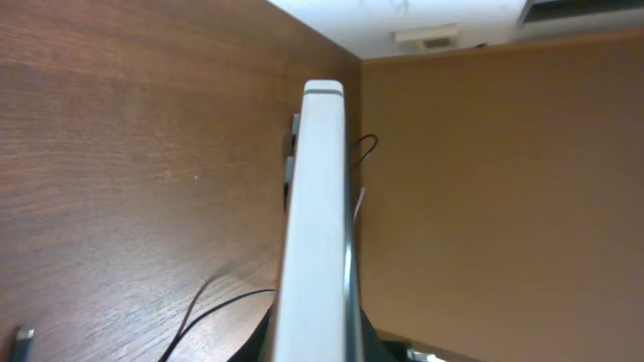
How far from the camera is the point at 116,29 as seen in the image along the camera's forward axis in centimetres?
29.0

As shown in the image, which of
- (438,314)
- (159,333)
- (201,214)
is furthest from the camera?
(438,314)

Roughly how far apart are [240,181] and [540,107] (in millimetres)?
699

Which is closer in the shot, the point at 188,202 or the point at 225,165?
the point at 188,202

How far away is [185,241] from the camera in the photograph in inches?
14.76

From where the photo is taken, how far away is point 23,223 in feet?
0.771

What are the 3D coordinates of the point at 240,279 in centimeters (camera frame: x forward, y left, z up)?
(47.1, 11.8, -14.1)

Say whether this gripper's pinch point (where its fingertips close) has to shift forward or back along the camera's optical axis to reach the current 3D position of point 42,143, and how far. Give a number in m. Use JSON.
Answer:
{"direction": "forward", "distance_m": 0.148}

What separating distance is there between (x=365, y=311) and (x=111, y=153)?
91.2 cm

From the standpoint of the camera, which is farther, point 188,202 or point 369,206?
point 369,206

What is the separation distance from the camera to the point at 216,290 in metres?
0.427

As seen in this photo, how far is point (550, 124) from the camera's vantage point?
0.739 metres

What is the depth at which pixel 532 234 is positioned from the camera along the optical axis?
2.555ft

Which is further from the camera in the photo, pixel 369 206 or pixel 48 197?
pixel 369 206

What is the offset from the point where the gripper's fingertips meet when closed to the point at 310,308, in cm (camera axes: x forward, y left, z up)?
(-3.0, 0.1, 0.8)

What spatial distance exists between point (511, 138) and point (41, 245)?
86.5 cm

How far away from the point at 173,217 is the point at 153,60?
0.538 feet

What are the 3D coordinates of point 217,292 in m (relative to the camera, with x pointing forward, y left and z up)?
(0.427, 0.137, -0.145)

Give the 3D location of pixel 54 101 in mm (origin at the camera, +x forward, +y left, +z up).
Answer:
(249, 206, 62)

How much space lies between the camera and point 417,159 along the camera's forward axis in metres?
0.888

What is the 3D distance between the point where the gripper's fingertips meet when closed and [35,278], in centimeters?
26.4

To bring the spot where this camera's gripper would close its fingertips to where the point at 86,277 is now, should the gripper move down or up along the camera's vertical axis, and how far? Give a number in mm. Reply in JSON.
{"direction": "down", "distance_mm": 48}

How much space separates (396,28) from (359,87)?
27.8 centimetres

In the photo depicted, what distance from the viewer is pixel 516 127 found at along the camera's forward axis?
0.770 meters

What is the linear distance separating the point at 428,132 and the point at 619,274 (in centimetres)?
52.5

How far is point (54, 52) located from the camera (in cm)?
24.8

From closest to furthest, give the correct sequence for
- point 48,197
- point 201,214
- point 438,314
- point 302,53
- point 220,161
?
point 48,197 < point 201,214 < point 220,161 < point 302,53 < point 438,314
